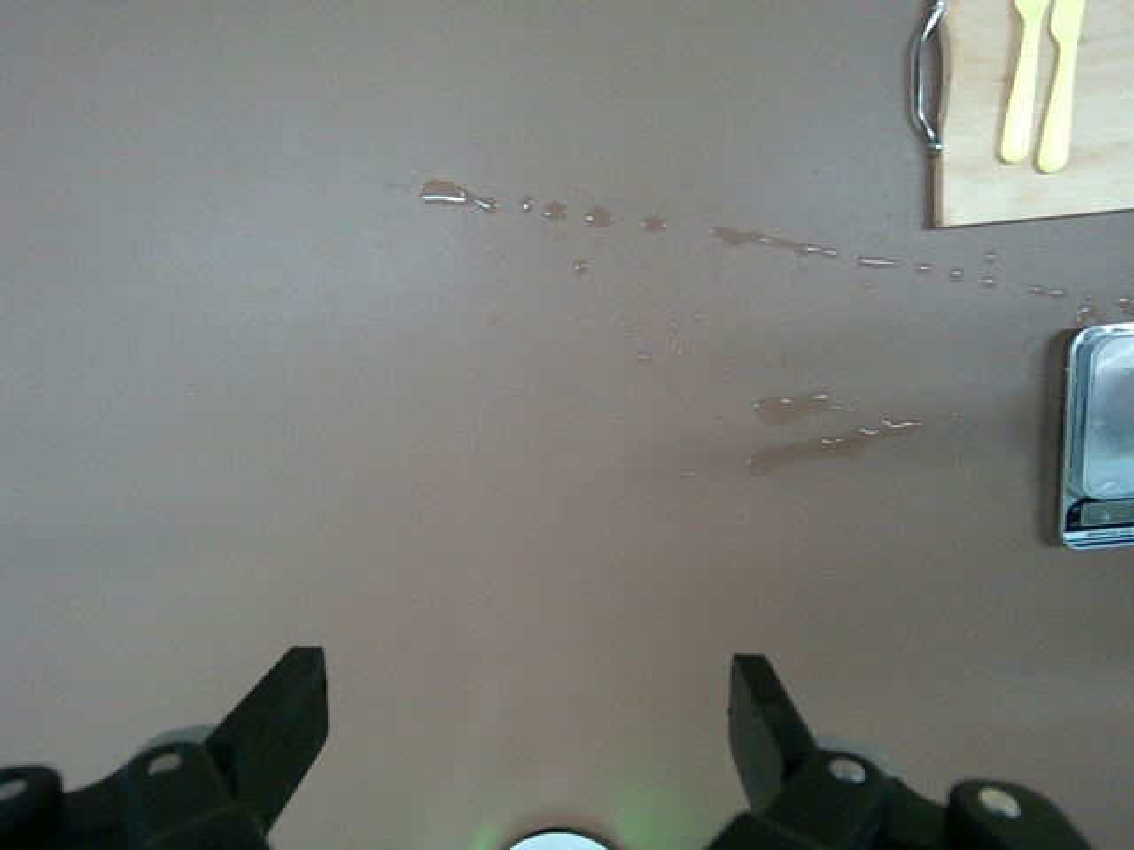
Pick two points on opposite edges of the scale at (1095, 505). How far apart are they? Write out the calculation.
Real size ≈ 20.4 cm
Edges: (1096, 326), (1096, 548)
Size in pixels = 548 - 326 = 222 px
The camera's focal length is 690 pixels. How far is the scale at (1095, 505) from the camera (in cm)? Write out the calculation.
Distance from the camera = focal length * real size / size in pixels = 690 * 20.4 / 222 = 63.4 cm
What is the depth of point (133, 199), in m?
0.57
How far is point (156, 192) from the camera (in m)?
0.57
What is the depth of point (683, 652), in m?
0.67
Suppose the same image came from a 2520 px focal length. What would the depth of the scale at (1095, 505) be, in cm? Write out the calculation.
Distance from the camera = focal length * real size / size in pixels = 2520 * 20.4 / 222 = 231.6 cm
